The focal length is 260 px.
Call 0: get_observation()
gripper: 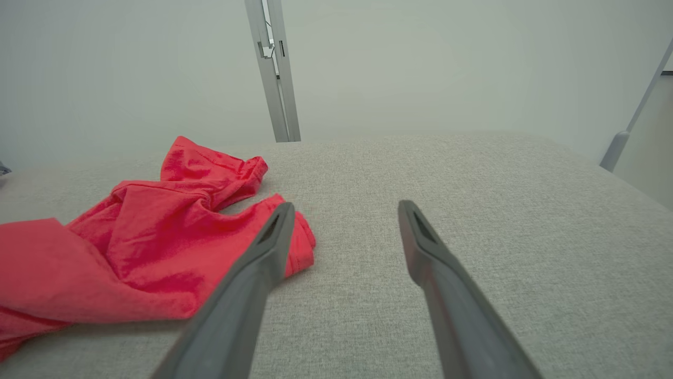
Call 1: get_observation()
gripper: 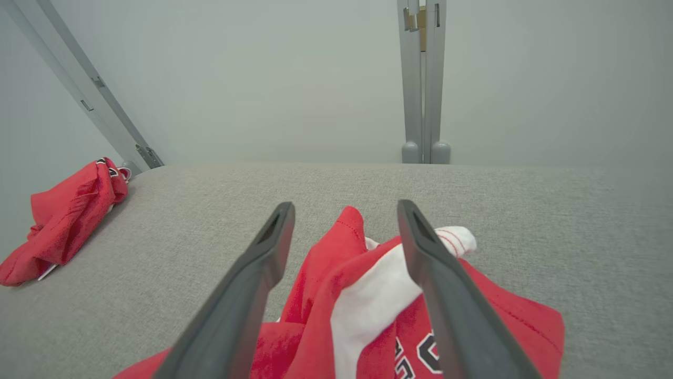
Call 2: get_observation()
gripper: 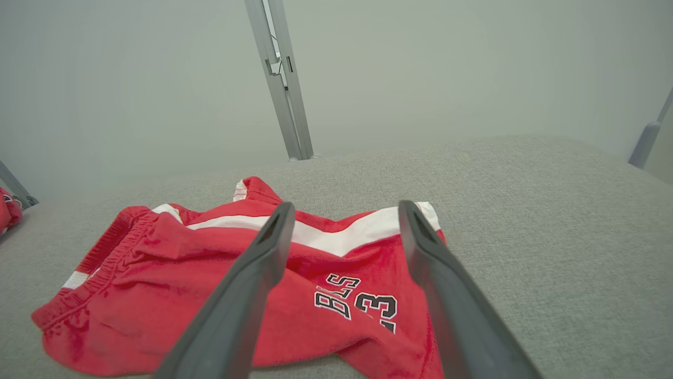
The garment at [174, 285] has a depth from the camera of 19.6 centimetres.
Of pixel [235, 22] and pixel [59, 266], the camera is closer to pixel [59, 266].
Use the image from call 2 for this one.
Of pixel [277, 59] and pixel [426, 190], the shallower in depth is pixel [426, 190].
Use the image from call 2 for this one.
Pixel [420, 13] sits 56.0 centimetres from the camera.
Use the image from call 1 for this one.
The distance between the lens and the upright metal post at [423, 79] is 50.7 centimetres.
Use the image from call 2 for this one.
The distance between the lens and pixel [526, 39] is 57.7 centimetres.
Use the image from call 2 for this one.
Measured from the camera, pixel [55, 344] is 18.2 centimetres away.
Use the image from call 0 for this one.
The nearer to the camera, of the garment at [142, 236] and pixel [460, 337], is pixel [460, 337].
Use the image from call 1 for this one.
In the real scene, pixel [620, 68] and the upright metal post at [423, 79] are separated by 30.5 centimetres, point to point.
